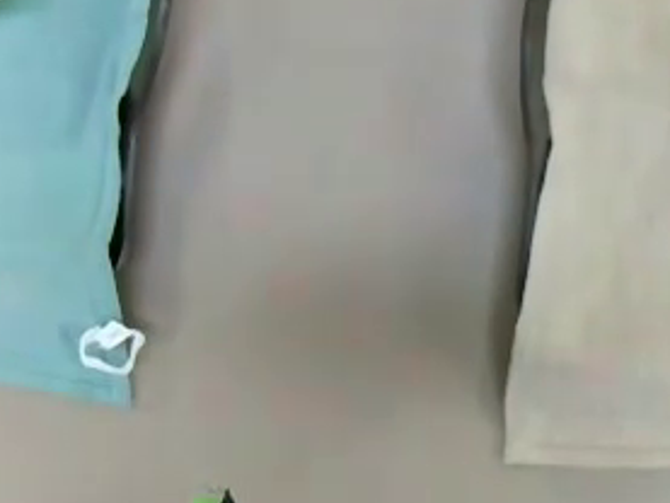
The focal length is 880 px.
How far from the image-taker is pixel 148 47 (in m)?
0.391

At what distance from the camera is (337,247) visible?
0.408 meters

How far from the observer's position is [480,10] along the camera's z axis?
38.9cm

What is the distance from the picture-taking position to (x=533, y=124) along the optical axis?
0.390m

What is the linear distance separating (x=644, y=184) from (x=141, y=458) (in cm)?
27.8

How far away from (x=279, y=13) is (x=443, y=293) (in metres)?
0.151

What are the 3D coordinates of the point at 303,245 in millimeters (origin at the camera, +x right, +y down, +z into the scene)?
(-15, -3, 409)

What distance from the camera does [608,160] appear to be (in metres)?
0.379

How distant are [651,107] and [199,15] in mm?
213

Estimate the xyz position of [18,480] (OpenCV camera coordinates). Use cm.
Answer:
(-17.0, 11.7, 43.5)

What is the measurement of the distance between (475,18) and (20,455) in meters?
0.315

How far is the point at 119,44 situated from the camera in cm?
39.1

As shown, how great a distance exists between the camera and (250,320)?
0.415 meters

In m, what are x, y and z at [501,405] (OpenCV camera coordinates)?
(0.079, 0.074, 0.412)

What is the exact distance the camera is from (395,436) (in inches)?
16.42

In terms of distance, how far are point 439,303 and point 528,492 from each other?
0.106 metres

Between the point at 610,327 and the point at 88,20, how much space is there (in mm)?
281

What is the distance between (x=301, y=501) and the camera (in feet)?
1.393
